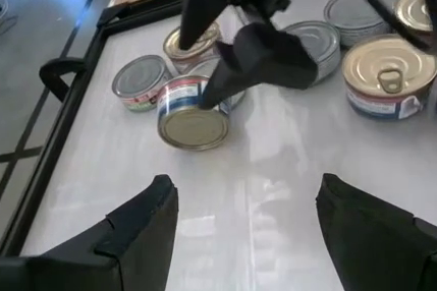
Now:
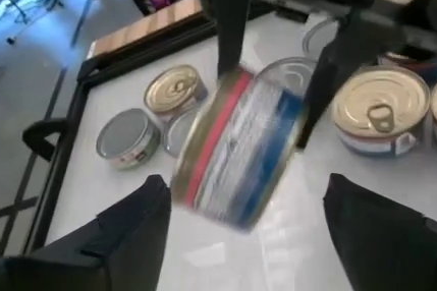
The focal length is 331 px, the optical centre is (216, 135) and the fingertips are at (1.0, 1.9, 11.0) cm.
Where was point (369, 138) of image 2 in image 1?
[376, 98]
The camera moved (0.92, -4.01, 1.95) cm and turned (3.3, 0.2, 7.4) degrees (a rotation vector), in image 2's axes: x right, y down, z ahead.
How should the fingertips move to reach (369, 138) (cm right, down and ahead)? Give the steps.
In image 1: (376, 98)
Lens distortion: small
With the camera's turn undone = (376, 98) rotated by (-3.3, -0.2, -7.4) degrees = (369, 97)
Shift in y = 97 - 138 = -41 px
Pixels from centre = 97 - 135 = -38 px
Depth = (focal length * move down - pixels from centre * move ahead) / shift = (331 * (-4.01) - (-38) * 1.95) / (-41) = (-1327.31 - (-74.1)) / (-41) = -1253.21 / (-41) = 30.6 cm
Right of the camera = (x - centre x) * depth / focal length = (369 - 216) * 30.6 / 331 = 14.1 cm
Down from the camera = (y - centre y) * depth / focal length = (138 - 135) * 30.6 / 331 = 0.3 cm
Offset = (right, down, depth) - fingertips = (14.1, 0.3, 30.6) - (1.0, 1.9, 11.0) = (13.1, -1.6, 19.6) cm
Would closing now pinch that exact spot? no
